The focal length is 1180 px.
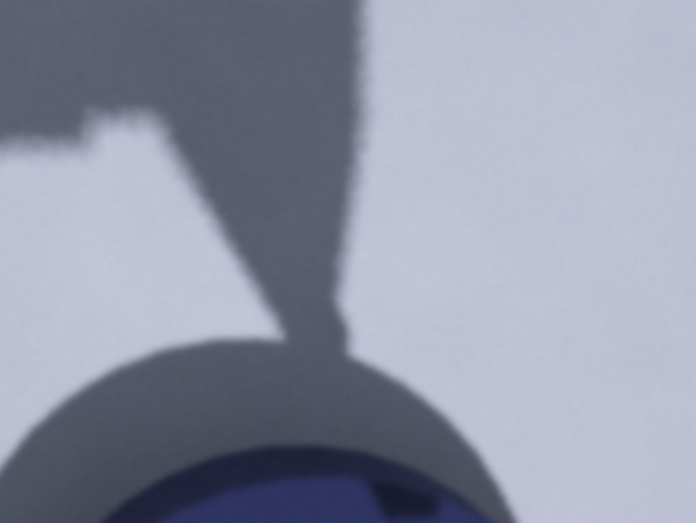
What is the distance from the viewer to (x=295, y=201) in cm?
20.6

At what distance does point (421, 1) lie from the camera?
0.685 ft

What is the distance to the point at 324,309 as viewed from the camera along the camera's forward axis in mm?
208

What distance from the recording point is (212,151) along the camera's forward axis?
0.203 meters

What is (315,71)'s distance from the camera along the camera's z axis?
20.6 cm

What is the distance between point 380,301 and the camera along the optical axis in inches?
8.27
